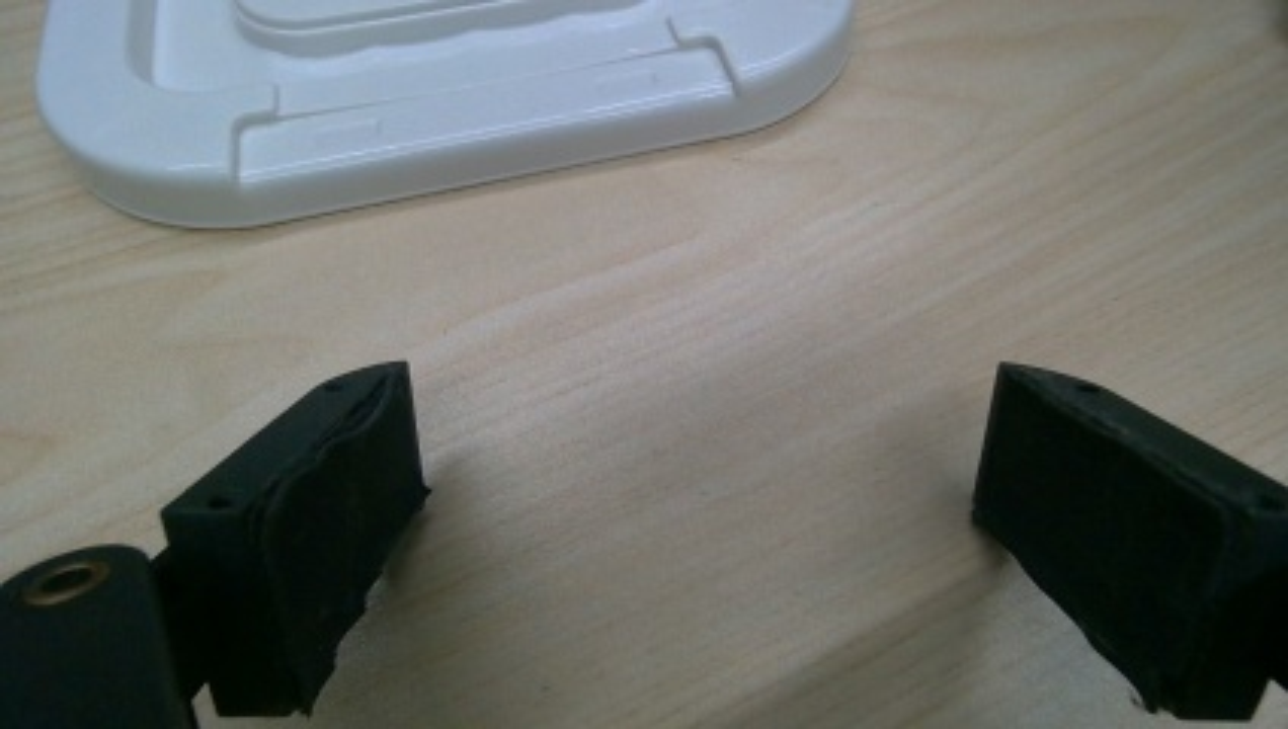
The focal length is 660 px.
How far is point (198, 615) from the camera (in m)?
0.061
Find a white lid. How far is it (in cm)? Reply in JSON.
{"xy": [247, 113], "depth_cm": 12.3}
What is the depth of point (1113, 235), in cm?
12.5
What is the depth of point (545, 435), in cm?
10.6
